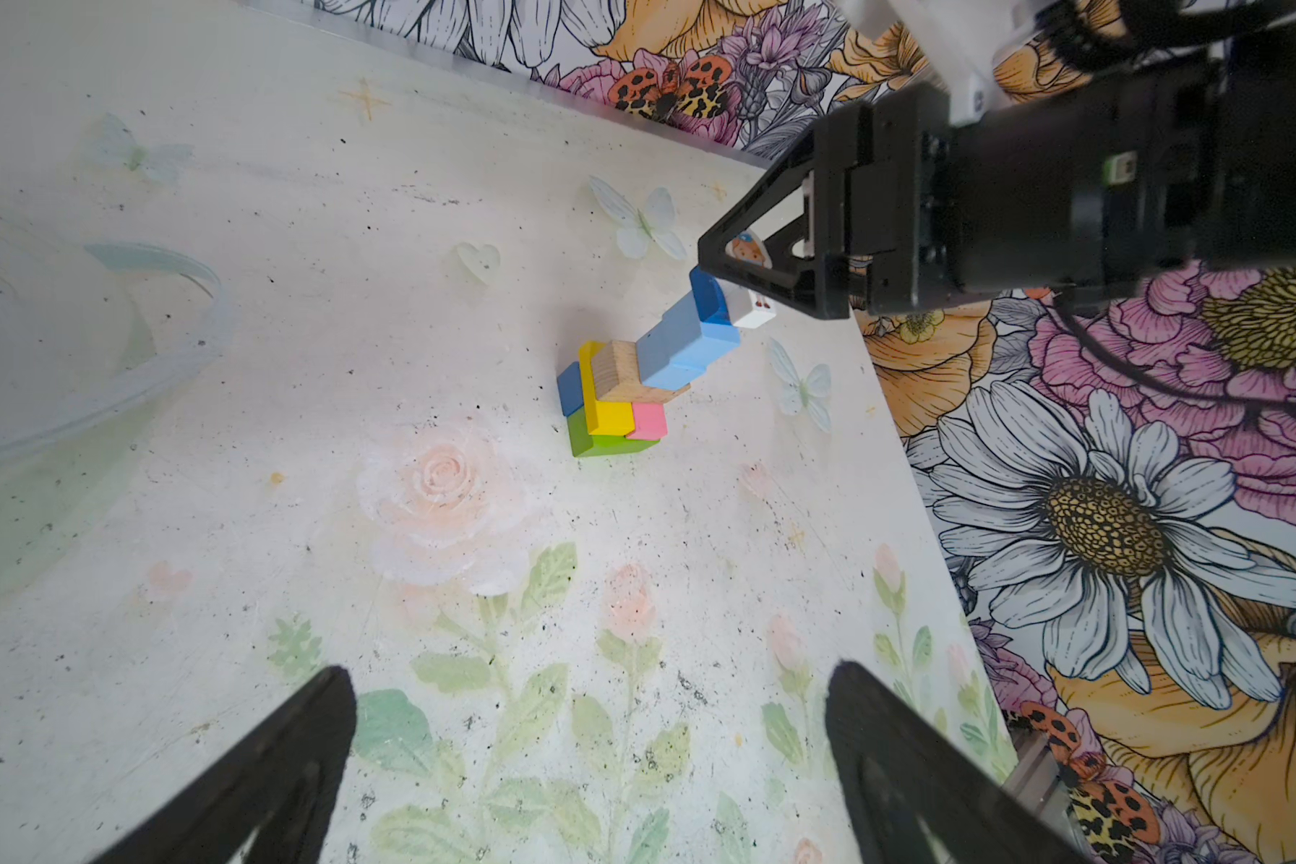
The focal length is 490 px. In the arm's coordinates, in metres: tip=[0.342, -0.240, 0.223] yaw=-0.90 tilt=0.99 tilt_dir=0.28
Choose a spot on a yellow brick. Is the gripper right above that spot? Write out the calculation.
Yellow brick: pixel (608, 416)
Going straight down, the gripper lands at: (393, 669)
Gap right in the image ≈ 0.107 m
Gap up in the image ≈ 0.143 m
Image right, in the arm's axes = (cos(yaw), sin(yaw)) = (cos(-0.90), sin(-0.90)) = (0.622, -0.783)
Image up, in the arm's axes = (-sin(yaw), cos(yaw)) = (0.783, 0.622)
Move = gap right · image right + gap up · image up = 0.107 · (0.622, -0.783) + 0.143 · (0.783, 0.622) = (0.179, 0.005) m
New position = tip + move = (0.342, -0.240) + (0.179, 0.005) = (0.521, -0.235) m
Distance to move = √(0.179² + 0.005²) = 0.179 m
Lined up (within 0.02 m)? 0.179 ≥ 0.02, so no
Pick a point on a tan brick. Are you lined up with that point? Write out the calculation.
Tan brick: pixel (619, 372)
Going straight down, the gripper lands at: (393, 669)
Gap right in the image ≈ 0.097 m
Gap up in the image ≈ 0.157 m
Image right, in the arm's axes = (cos(yaw), sin(yaw)) = (cos(-0.90), sin(-0.90)) = (0.622, -0.783)
Image up, in the arm's axes = (-sin(yaw), cos(yaw)) = (0.783, 0.622)
Move = gap right · image right + gap up · image up = 0.097 · (0.622, -0.783) + 0.157 · (0.783, 0.622) = (0.183, 0.022) m
New position = tip + move = (0.342, -0.240) + (0.183, 0.022) = (0.525, -0.218) m
Distance to move = √(0.183² + 0.022²) = 0.184 m
Lined up (within 0.02 m)? 0.184 ≥ 0.02, so no
